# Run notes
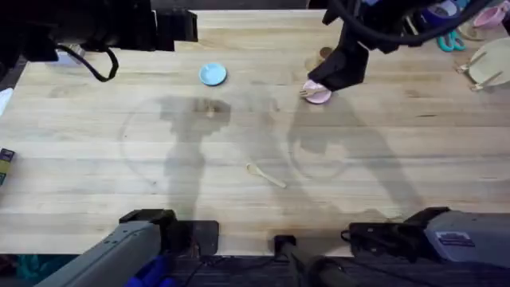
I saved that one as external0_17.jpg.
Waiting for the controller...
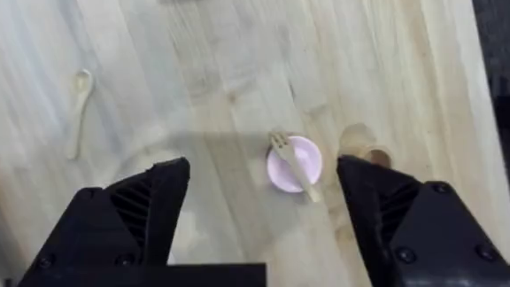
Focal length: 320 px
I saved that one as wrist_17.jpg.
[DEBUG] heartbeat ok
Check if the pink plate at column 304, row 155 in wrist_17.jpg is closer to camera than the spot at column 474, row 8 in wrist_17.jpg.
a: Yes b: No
a

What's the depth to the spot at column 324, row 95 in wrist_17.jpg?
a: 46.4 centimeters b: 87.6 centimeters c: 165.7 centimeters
a

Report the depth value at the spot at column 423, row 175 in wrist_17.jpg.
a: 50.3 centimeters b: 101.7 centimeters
a

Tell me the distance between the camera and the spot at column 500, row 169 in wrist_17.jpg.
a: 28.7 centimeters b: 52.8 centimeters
b

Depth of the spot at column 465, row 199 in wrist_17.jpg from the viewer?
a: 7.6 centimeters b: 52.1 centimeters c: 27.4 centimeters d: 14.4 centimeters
b

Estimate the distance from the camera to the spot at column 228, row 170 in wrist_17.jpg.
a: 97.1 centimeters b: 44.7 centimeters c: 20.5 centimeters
b

